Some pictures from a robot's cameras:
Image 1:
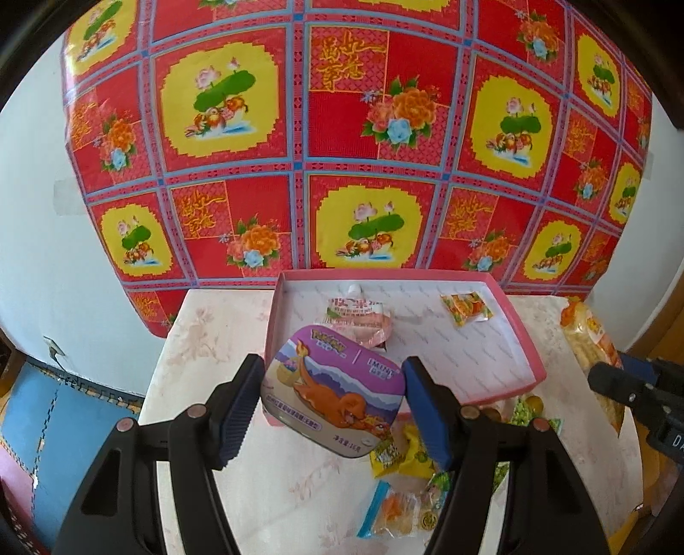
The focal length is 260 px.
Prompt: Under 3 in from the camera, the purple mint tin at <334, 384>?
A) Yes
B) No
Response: B

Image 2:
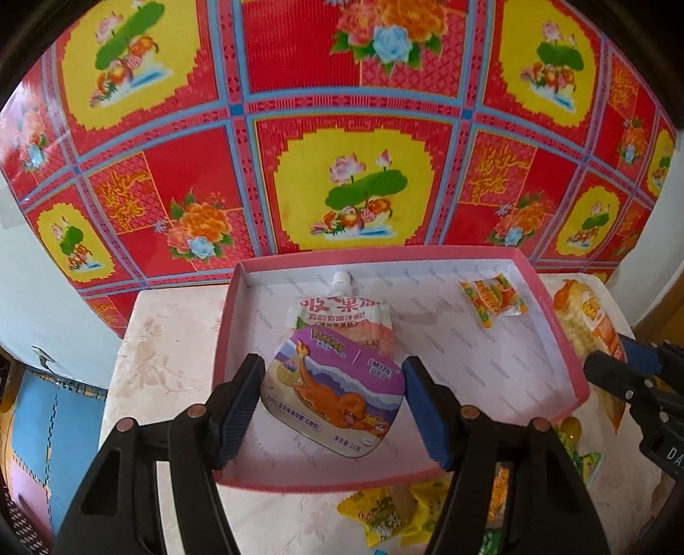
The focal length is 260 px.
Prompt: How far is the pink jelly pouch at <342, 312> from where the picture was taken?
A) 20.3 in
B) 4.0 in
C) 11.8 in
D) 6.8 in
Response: D

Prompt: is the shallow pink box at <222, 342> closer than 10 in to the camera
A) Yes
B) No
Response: A

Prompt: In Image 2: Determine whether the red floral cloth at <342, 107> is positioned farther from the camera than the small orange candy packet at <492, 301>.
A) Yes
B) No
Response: B

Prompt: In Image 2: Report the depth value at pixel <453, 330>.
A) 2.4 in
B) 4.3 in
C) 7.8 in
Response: C

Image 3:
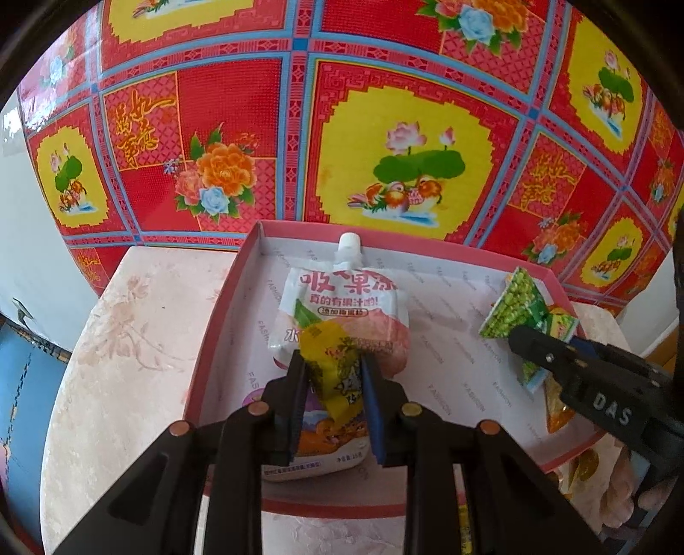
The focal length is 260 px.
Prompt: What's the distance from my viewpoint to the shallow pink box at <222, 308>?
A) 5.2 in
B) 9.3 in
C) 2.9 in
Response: A

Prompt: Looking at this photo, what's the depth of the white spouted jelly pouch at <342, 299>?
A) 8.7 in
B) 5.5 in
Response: B

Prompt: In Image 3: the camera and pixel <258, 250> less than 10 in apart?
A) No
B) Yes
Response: B

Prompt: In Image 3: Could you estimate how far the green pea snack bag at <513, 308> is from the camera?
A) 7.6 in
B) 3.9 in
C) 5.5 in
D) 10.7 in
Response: C

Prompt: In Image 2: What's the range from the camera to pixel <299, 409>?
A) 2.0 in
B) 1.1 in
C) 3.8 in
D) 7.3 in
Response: C

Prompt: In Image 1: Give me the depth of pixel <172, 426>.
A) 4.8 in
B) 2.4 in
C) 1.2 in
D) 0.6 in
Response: B

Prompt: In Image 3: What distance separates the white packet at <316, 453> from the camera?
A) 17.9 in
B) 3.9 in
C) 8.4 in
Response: B

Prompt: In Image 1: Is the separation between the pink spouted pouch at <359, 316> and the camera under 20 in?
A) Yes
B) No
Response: A

